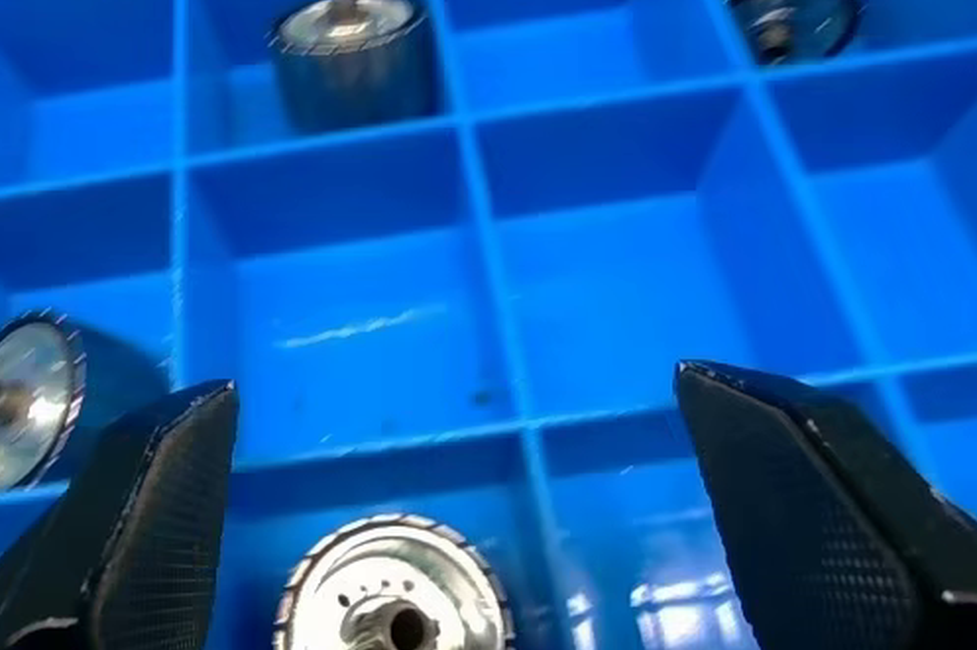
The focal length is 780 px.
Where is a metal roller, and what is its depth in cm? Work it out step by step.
Pixel: (392, 643)
Endpoints: (276, 635), (514, 635)
Span in pixels = 514 - 276 = 238 px
Actual span ≈ 3.4 cm
Distance = focal length * actual span / span in pixels = 780 * 3.4 / 238 = 11.1 cm
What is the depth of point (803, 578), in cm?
7.4
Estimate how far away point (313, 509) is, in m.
0.137
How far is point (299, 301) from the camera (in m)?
0.163
